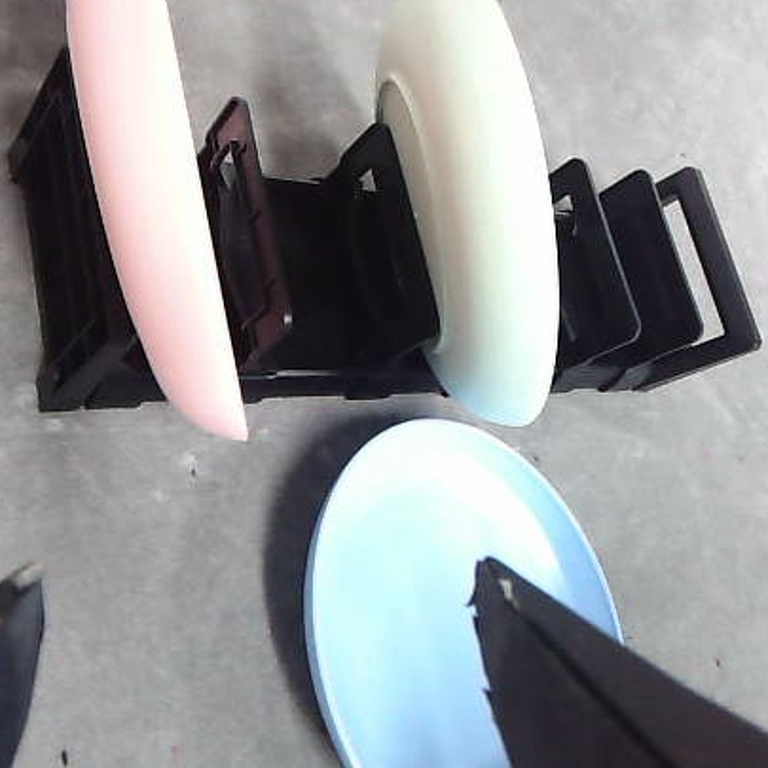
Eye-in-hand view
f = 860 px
How far should I advance the hand so its fingertips are level with the blue plate at x=446, y=628? Report lengths in cm. Round it. Number only. -> 24
Is the rack at x=306, y=266 sitting left or right of the fingertips? -> right
Work out where to send the fingers, relative to themselves, to reach the pale green plate at x=475, y=190. Report lengths in cm. Round it. -> right 7; up 3; forward 20
What is the vertical displacement of the blue plate at x=446, y=628 from the gripper axis in the end effector's frame? Report lengths in cm. Round it. -> down 18
In this wrist-cam shot, is the pink plate at x=135, y=173 right of the fingers? -> No.
As seen by the hand camera, should the hand move up or down to line up on the pink plate at x=135, y=173? -> up
